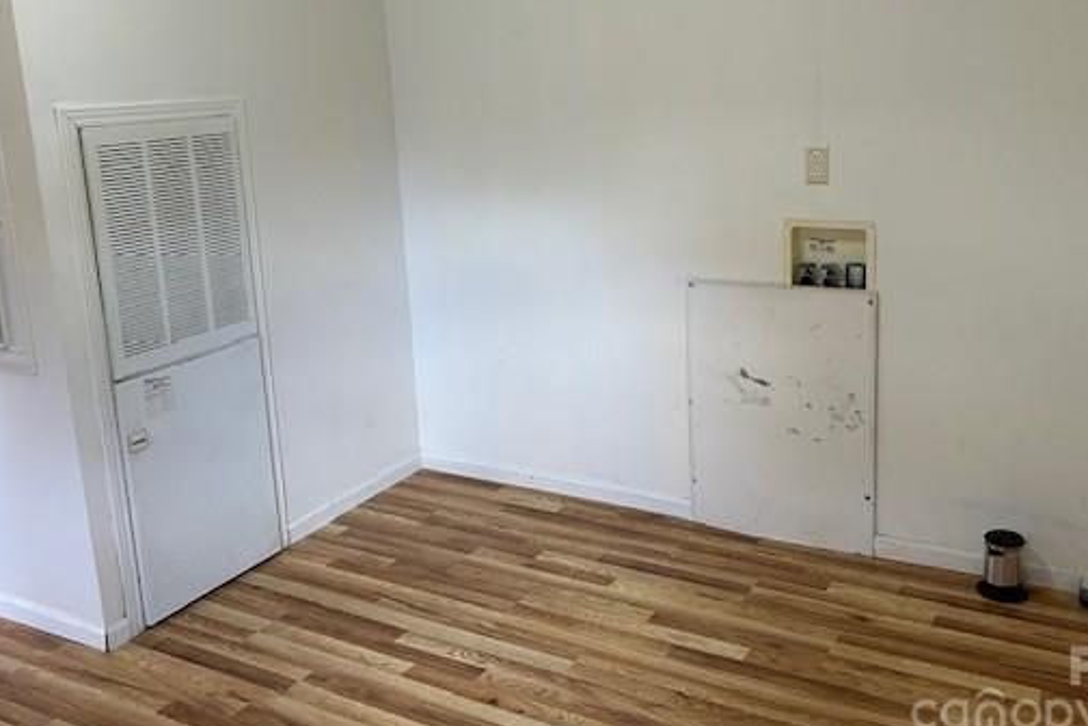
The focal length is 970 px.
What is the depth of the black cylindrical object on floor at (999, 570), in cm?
291.0
